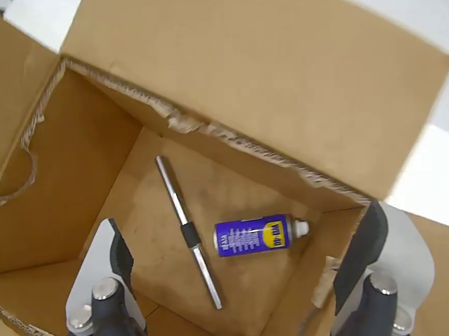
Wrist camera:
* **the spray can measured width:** 1.6in
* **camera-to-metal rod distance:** 13.0in
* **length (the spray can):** 3.8in
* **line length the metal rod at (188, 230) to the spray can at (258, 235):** 3.9in
